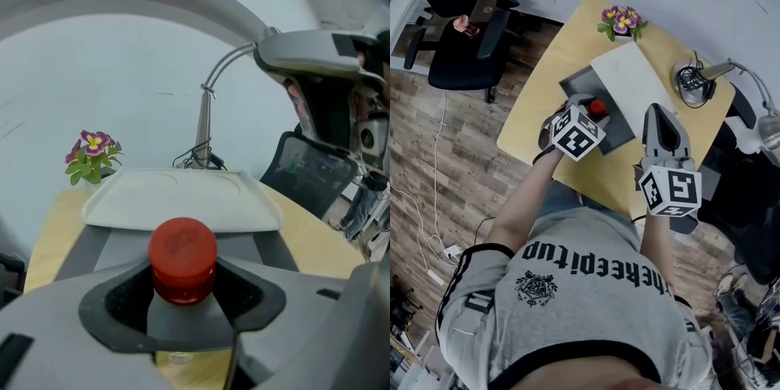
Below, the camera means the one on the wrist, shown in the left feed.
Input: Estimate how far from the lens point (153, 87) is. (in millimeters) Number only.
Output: 407
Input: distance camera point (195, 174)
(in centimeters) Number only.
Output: 24.7
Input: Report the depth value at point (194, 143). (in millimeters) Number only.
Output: 661
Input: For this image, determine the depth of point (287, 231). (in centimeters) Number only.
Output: 22.4
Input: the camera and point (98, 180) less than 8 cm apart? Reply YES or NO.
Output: NO
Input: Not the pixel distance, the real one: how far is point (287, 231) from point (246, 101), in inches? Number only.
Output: 34.2
